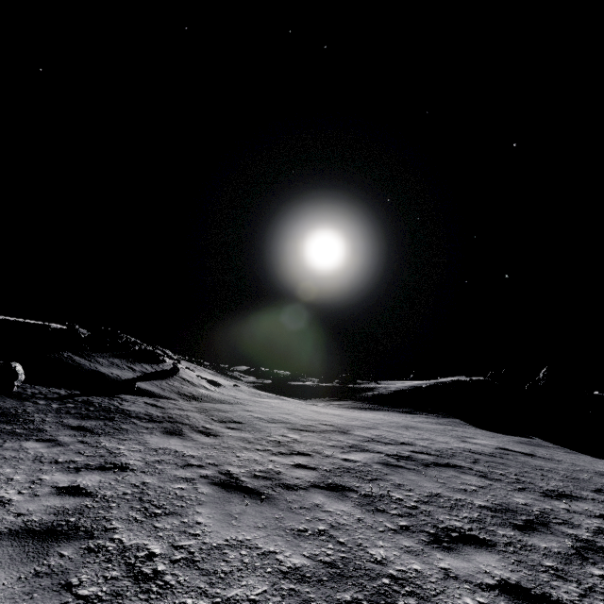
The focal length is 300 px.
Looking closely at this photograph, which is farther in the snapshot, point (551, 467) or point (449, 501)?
point (551, 467)

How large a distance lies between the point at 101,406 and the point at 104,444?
3969 millimetres

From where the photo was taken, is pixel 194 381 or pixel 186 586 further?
pixel 194 381

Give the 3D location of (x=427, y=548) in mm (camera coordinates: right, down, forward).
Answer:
(1642, 3216, 3936)

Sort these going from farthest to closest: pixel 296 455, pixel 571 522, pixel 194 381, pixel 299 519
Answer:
pixel 194 381 > pixel 296 455 > pixel 571 522 > pixel 299 519

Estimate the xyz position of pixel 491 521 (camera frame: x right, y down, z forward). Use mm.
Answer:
(3086, 3579, 4926)

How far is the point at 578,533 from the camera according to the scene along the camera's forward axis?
4812 mm

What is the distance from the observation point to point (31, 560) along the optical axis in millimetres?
2945

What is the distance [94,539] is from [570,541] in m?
6.53

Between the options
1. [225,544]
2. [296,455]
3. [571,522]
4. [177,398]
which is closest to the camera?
[225,544]

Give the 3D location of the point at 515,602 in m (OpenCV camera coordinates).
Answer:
(2.21, 3.10, 3.12)

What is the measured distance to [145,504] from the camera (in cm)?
425

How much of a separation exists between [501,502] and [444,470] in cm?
170

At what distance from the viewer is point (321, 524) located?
13.9ft

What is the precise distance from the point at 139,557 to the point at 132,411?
798cm

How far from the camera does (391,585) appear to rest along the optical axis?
10.4ft

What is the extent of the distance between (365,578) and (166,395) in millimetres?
13498

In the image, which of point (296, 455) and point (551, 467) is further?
point (551, 467)

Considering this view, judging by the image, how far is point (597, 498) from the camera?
657 centimetres

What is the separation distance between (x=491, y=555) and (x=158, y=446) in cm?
658

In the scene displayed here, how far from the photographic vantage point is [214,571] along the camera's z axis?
10.1ft

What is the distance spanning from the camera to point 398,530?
14.1 ft

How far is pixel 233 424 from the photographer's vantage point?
35.0ft
